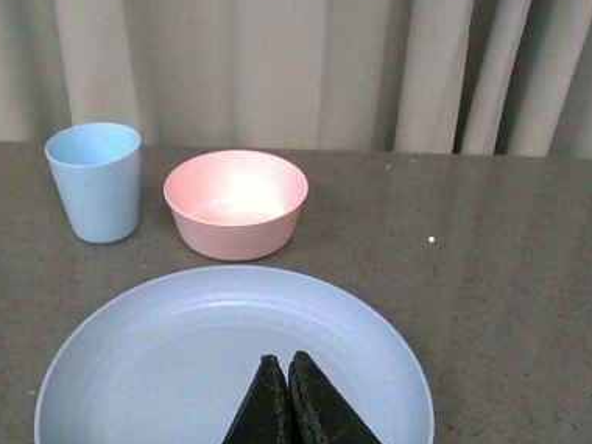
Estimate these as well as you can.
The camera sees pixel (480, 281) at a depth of 0.51 m.
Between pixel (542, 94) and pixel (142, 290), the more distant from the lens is pixel (542, 94).
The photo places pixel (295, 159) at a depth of 0.67 m.
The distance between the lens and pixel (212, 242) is 0.49 m.
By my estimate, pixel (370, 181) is 0.63 m from the camera.
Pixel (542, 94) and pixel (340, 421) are 0.63 m apart.
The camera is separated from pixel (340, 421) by 0.08 m.
